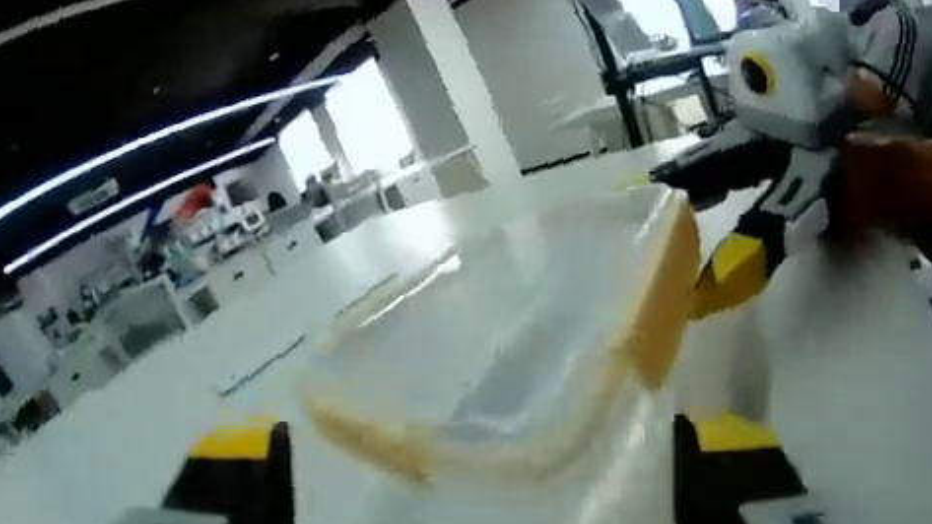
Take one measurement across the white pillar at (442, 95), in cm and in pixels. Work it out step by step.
Actual size ≈ 98.8 cm
Opposite edges: (405, 113), (482, 78)
Size in pixels = √((482 − 405)² + (113 − 78)²) = 85 px
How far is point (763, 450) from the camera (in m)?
0.07
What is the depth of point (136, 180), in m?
4.85
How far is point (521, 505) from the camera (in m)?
0.16
